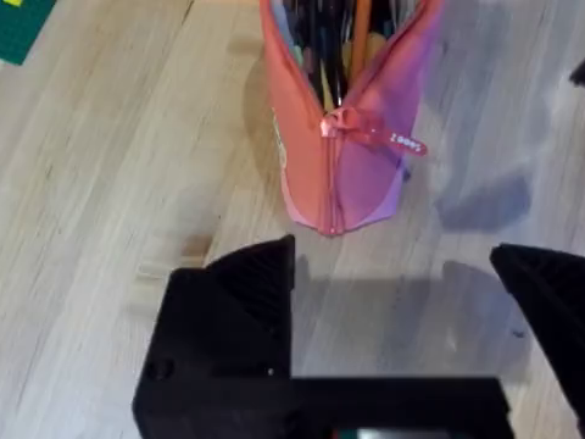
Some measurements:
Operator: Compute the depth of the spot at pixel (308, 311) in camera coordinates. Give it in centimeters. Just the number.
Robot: 30.9
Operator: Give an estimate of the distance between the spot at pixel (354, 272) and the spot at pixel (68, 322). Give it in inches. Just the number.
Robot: 8.3
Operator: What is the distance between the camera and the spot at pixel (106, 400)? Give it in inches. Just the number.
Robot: 12.2
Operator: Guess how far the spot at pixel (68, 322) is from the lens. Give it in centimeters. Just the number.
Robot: 32.4
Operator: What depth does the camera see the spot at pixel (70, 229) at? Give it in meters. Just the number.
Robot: 0.341
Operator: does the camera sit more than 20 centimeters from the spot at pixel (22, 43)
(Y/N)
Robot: Y
